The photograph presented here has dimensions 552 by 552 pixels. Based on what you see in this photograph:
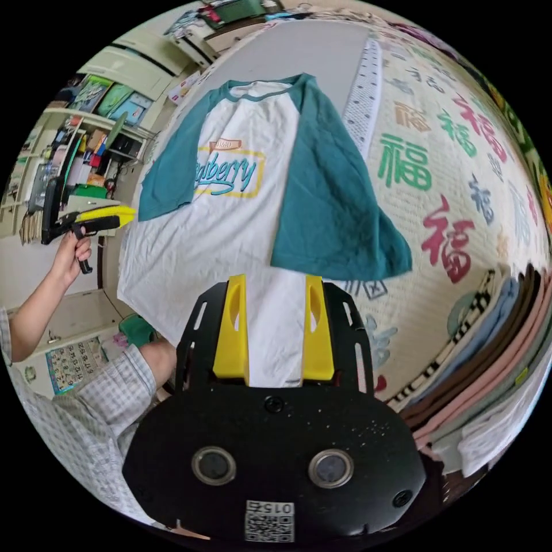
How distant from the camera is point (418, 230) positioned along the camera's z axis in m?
0.19

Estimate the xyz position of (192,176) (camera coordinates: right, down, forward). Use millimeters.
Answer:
(-186, -226, 279)

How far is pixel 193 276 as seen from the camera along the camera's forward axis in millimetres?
301

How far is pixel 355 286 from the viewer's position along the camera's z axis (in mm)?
237

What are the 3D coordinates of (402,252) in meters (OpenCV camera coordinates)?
(0.190, -0.044, 0.202)

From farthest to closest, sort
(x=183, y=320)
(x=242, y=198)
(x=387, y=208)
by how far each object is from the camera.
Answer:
1. (x=183, y=320)
2. (x=242, y=198)
3. (x=387, y=208)

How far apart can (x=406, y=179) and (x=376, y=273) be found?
0.564 ft

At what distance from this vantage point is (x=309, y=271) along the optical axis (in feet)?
0.80

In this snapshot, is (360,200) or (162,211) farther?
(162,211)

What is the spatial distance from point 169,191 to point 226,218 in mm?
200

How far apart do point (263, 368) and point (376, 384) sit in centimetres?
23.2

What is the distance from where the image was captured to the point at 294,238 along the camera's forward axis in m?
0.24

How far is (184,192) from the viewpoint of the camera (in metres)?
0.29

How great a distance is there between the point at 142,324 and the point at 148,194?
146.0cm

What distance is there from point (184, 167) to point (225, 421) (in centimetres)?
44.5

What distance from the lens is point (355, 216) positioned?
217 mm

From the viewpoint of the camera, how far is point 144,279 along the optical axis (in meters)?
0.36

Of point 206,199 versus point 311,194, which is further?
point 206,199

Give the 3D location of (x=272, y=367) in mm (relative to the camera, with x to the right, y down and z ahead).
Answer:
(-11, 166, 288)

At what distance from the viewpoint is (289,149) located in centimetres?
22.3

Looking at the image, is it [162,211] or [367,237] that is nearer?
[367,237]

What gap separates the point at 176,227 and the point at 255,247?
20.0 centimetres

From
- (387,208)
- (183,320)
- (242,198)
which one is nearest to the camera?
(387,208)
